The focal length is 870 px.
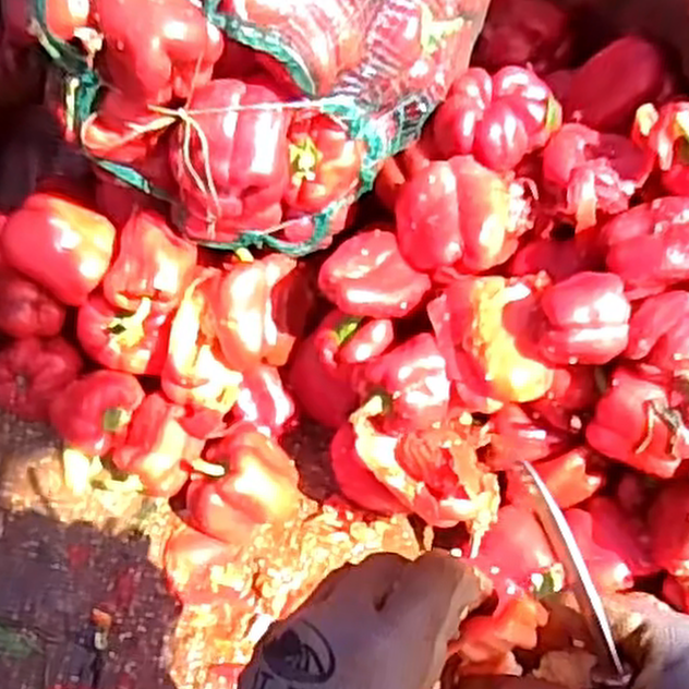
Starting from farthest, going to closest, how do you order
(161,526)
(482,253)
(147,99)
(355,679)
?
(161,526)
(482,253)
(147,99)
(355,679)

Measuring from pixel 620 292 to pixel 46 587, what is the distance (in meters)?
0.56

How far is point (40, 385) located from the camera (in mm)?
871

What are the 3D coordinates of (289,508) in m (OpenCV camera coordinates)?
(-0.053, 0.158, 0.815)

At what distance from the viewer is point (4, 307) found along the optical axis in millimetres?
890

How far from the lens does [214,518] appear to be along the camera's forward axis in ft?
2.57

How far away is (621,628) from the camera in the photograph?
0.957 ft

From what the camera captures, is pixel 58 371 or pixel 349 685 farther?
pixel 58 371

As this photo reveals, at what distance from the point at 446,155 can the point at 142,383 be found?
354 mm

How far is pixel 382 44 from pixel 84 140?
24.7cm

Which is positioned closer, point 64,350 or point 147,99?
point 147,99

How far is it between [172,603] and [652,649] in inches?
22.41

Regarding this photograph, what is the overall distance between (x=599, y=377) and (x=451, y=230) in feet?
0.56

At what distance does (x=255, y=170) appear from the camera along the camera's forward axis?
721 millimetres

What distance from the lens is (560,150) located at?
0.77m

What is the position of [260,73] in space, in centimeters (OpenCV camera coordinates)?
(-6.9, -20.6, 72.7)

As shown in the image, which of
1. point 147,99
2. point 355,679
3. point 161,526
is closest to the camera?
point 355,679

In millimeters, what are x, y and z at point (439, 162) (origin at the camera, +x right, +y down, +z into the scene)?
(76, -144, 769)

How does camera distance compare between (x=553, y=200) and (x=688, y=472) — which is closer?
(x=688, y=472)

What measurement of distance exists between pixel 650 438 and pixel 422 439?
0.18 m

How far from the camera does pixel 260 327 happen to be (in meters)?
0.82

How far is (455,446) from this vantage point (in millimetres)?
735

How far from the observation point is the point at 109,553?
31.65 inches
